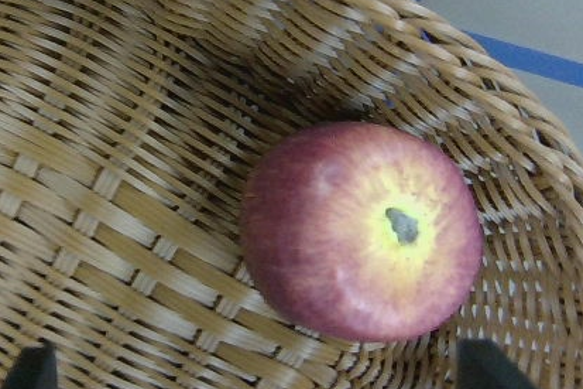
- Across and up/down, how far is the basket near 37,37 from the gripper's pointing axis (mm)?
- The gripper should go 77 millimeters to the left and 82 millimeters up.
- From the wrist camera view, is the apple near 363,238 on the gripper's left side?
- no
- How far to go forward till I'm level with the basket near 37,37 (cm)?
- 10.0 centimeters from the fingertips.
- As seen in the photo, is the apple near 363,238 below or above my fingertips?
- The apple near 363,238 appears above the fingertips in the photo.
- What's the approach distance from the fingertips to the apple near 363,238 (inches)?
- About 1.7 inches, forward only.
